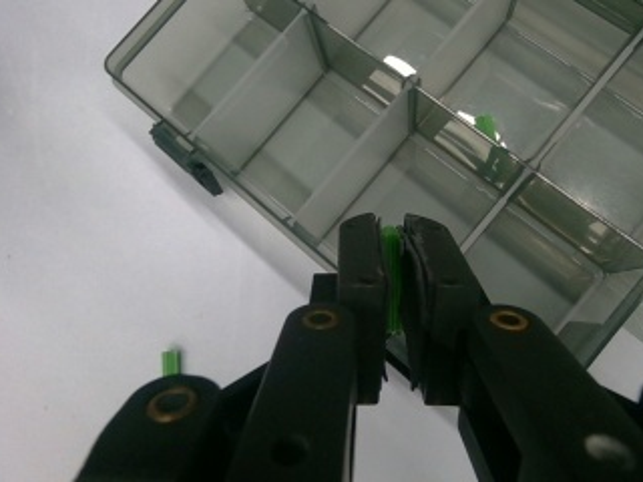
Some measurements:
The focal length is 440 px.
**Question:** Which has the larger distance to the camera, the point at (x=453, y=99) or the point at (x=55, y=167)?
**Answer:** the point at (x=55, y=167)

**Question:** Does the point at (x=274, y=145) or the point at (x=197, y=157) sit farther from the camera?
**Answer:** the point at (x=274, y=145)

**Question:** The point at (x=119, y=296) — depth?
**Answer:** approx. 0.200m

